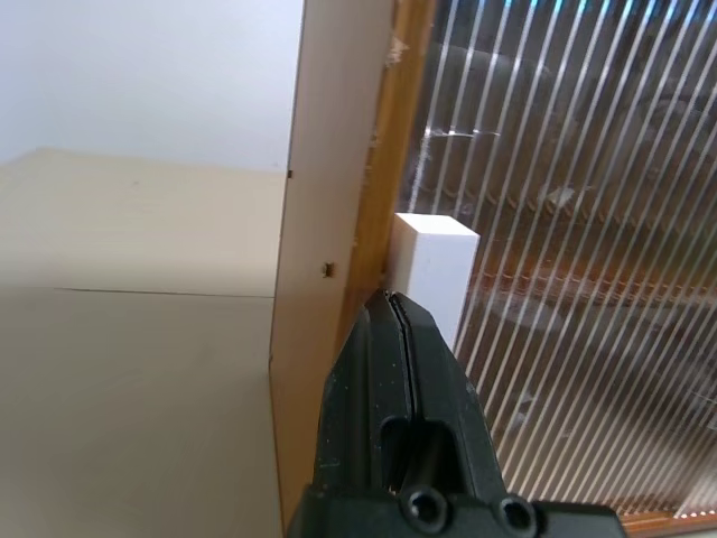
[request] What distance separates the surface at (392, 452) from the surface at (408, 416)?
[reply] 6 mm
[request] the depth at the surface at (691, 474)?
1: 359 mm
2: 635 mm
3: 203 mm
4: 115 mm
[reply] 3
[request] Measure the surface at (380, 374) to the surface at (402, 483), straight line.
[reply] 17 mm
